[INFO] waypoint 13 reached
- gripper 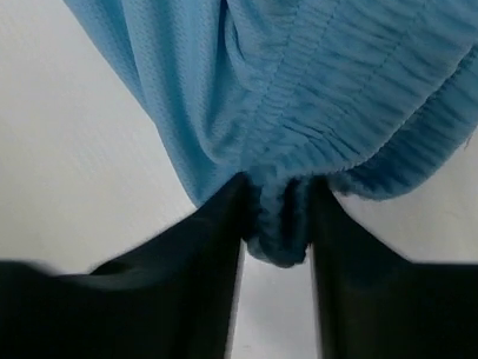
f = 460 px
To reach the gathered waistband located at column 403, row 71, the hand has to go right.
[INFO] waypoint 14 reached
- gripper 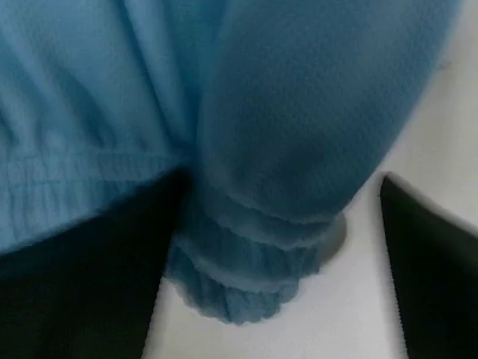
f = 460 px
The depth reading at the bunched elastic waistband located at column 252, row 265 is 6 in.
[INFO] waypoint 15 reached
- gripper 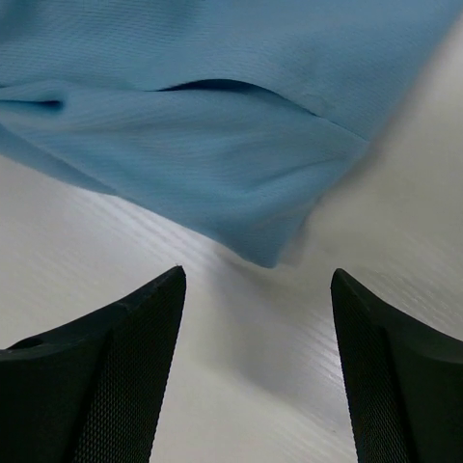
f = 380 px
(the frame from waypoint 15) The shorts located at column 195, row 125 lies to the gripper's left.
